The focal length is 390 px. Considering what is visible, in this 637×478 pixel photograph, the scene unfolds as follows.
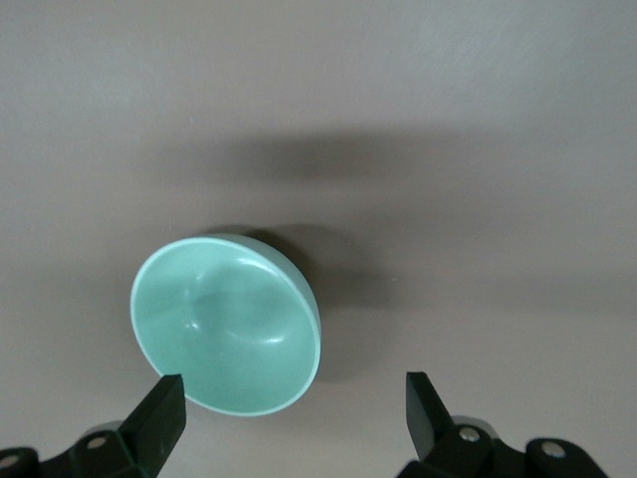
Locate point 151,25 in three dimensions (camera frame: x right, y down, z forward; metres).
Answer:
(-0.109, -0.138, 0.245)

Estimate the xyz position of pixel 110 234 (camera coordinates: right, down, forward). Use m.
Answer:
(-0.169, -0.005, 0.308)

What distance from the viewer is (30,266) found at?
0.34 meters

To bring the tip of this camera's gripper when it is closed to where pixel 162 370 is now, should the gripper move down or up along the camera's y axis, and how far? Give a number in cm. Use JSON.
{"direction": "down", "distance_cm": 3.5}

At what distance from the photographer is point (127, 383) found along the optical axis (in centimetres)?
36.1

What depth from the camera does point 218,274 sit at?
0.29 m

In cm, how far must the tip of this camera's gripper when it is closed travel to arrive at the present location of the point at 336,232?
12.1

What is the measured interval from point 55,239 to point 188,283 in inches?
5.31

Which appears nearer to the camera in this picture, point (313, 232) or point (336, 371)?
point (313, 232)

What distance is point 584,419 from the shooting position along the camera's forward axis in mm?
265

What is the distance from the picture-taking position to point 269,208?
0.880ft

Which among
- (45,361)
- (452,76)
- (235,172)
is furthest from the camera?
(45,361)

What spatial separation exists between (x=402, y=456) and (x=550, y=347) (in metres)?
0.15

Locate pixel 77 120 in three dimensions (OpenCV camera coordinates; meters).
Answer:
(-0.179, -0.088, 0.281)

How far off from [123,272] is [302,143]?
0.619 ft

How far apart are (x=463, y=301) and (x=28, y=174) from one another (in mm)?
347

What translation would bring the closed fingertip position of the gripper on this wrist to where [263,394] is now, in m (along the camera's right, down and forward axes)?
(-0.030, 0.050, 0.110)

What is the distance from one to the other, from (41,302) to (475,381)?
1.244ft

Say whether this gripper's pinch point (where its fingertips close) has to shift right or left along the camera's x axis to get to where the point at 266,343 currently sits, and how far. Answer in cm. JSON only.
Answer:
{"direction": "left", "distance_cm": 3.0}

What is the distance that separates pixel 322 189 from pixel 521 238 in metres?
0.13

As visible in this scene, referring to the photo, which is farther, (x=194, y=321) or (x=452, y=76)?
(x=194, y=321)

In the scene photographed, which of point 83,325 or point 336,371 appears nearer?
point 336,371

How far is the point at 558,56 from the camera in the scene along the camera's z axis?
0.20m

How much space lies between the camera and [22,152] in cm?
30.1

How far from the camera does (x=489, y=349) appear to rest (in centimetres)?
26.4

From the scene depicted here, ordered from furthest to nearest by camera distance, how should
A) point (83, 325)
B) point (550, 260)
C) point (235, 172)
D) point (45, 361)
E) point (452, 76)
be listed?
point (45, 361) → point (83, 325) → point (235, 172) → point (550, 260) → point (452, 76)

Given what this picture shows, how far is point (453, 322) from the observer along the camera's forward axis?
0.866ft
